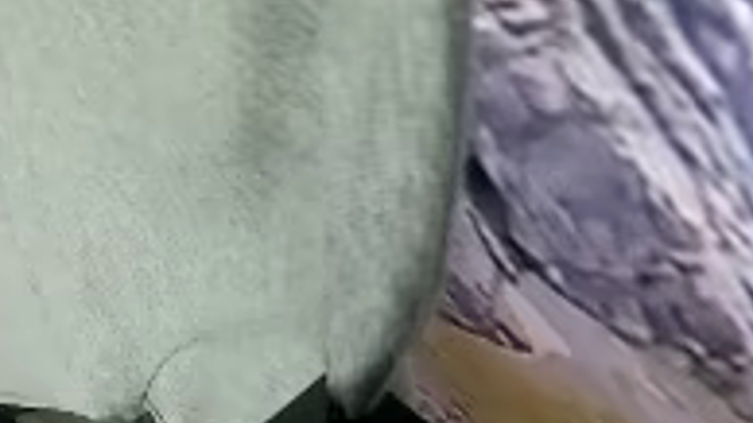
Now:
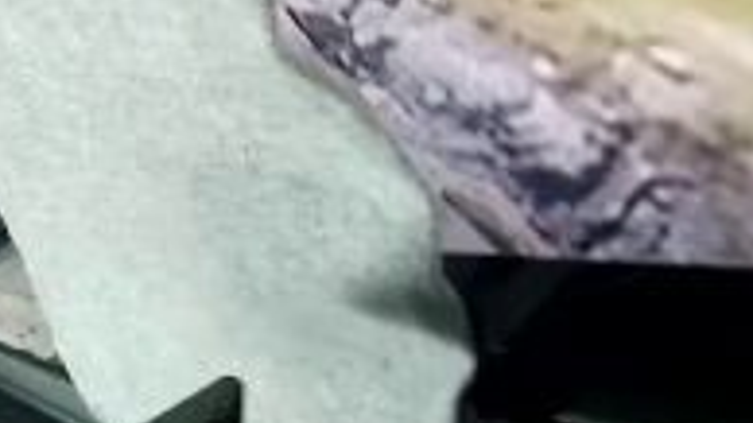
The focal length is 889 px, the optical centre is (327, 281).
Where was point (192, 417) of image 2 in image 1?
on the gripper
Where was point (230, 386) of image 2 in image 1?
on the gripper
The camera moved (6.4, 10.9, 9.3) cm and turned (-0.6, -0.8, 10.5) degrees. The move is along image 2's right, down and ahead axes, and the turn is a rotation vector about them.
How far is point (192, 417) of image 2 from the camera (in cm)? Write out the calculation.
Same point in image 1: it moves with the camera, so can't triangulate
Depth by eye ≈ 14.1 cm
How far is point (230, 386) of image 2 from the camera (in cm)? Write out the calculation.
Same point in image 1: it moves with the camera, so can't triangulate
Depth by eye ≈ 16.0 cm
